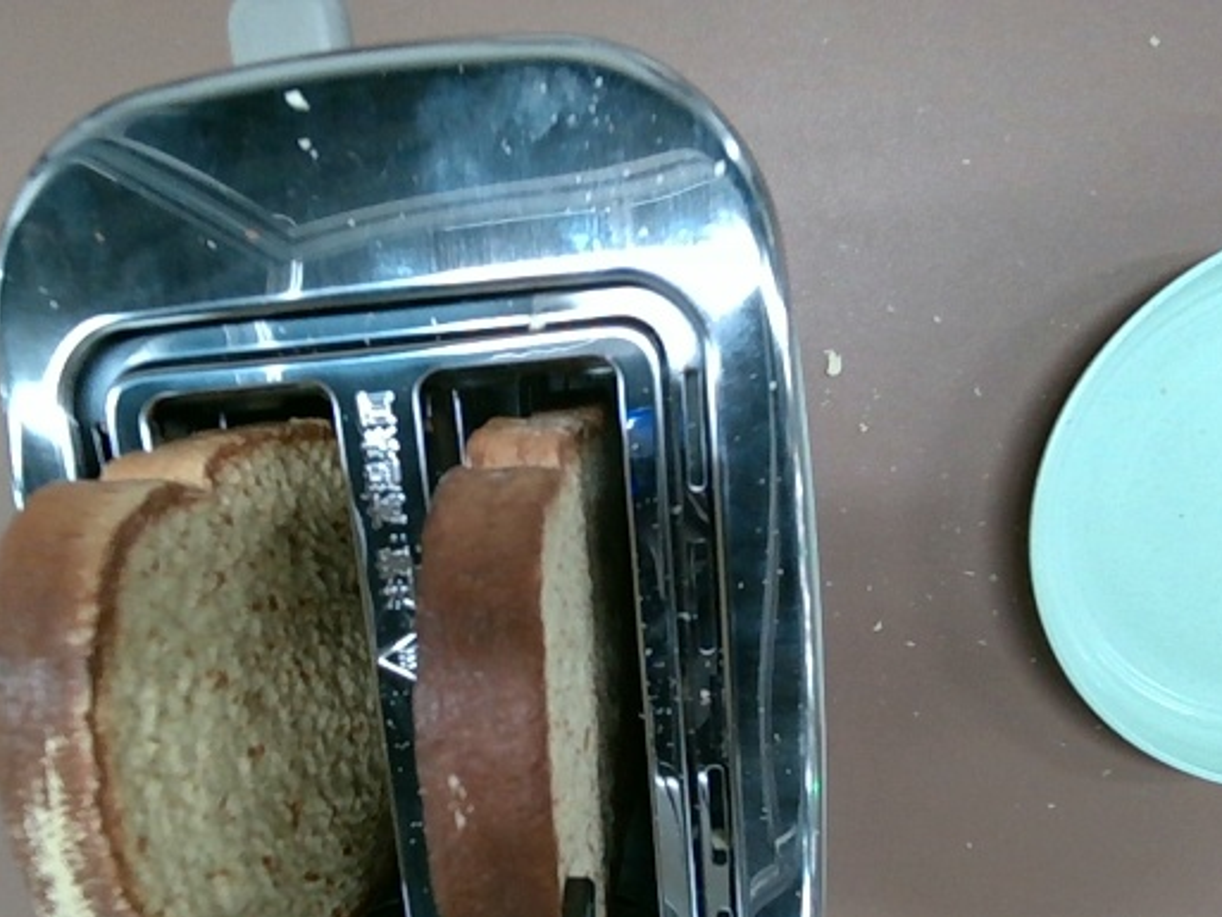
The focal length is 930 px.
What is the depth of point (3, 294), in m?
0.17
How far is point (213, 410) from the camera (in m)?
0.18
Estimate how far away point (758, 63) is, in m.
0.32
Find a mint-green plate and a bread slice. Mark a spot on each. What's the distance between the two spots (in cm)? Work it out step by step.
Mint-green plate: at (1180, 522), depth ~ 33.2 cm
Bread slice: at (518, 584), depth ~ 12.9 cm
Gap in the image plane ~ 22.8 cm
Depth gap = 33.2 - 12.9 = 20.3 cm
Total distance = sqrt(gap in the image plane**2 + depth gap**2) = sqrt(22.8**2 + 20.3**2) = 30.5 cm
